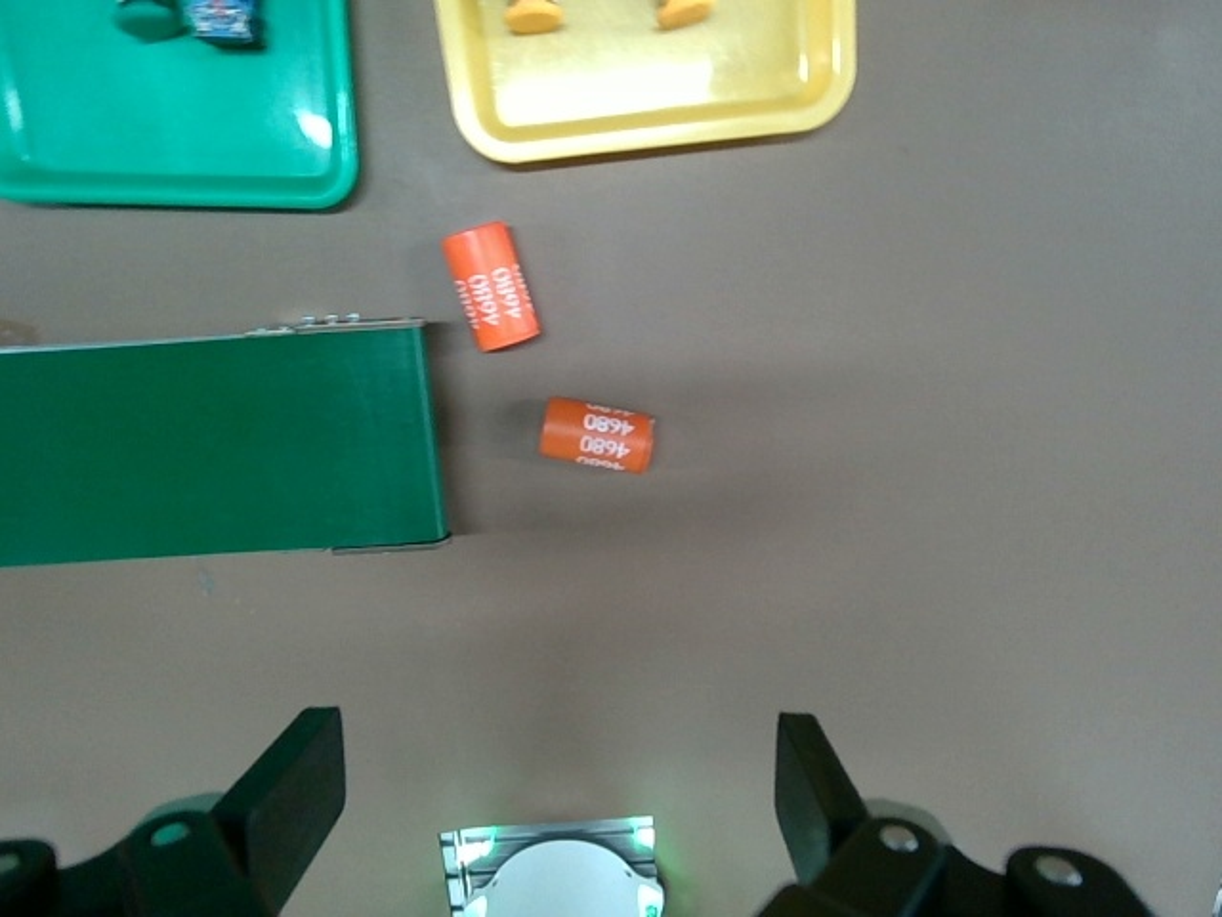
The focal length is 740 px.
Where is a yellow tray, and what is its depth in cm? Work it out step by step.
Pixel: (650, 104)
Endpoints: (447, 82), (854, 82)
Size in the image = 854 - 447 = 407 px
Real size ≈ 26.8 cm
Distance = focal length × real size / size in the image = 740 × 26.8 / 407 = 48.7 cm
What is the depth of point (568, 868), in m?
0.653
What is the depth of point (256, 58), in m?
0.488
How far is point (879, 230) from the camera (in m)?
0.538
